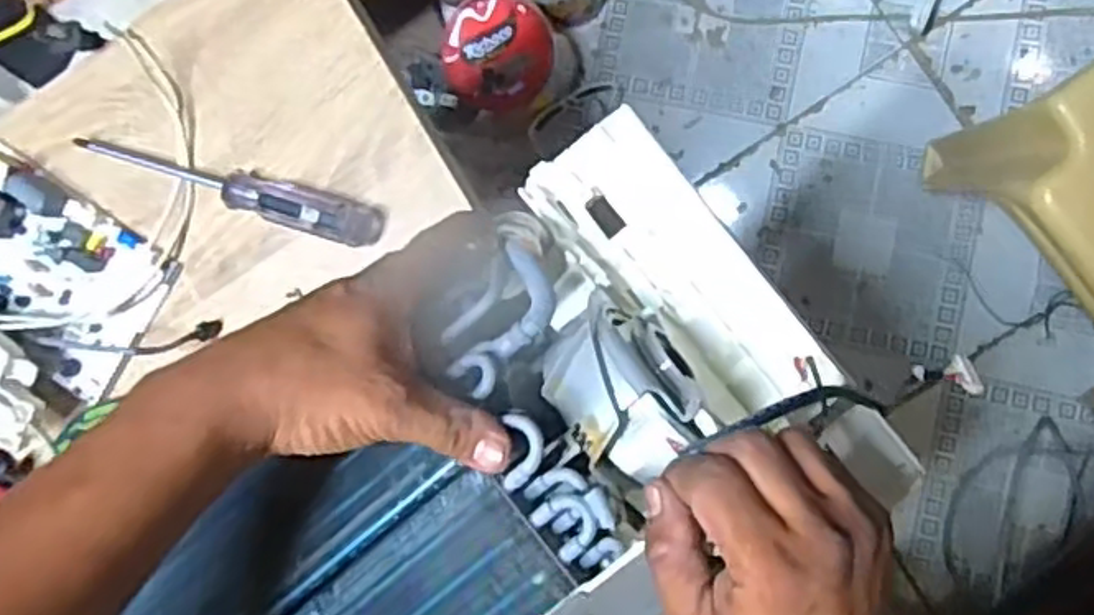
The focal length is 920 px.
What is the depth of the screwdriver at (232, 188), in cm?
62.2
